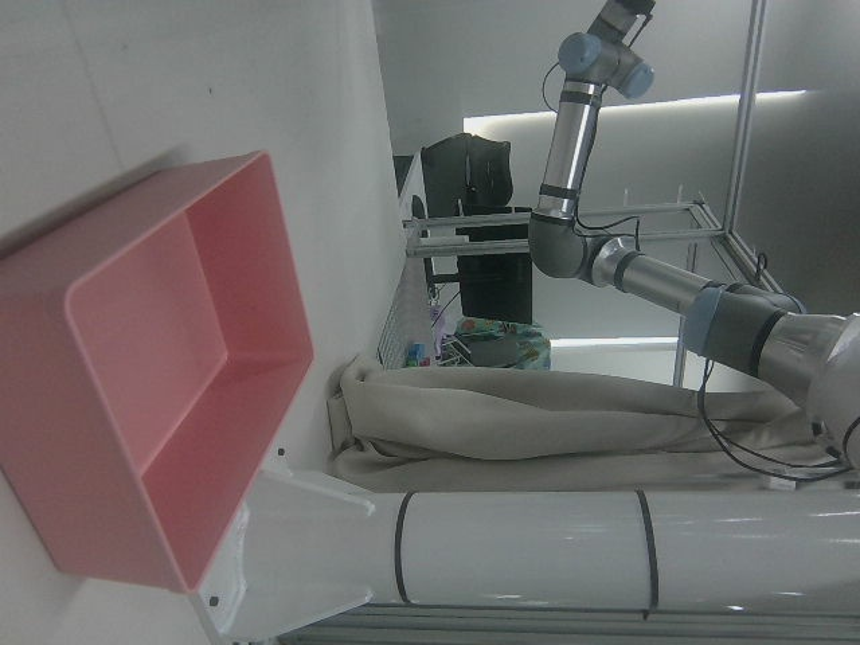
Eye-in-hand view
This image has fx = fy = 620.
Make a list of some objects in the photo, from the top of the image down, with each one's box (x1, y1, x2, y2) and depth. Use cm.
- pink plastic box: [0, 153, 312, 591]; 57.1 cm
- beige cloth: [329, 357, 821, 492]; 102.4 cm

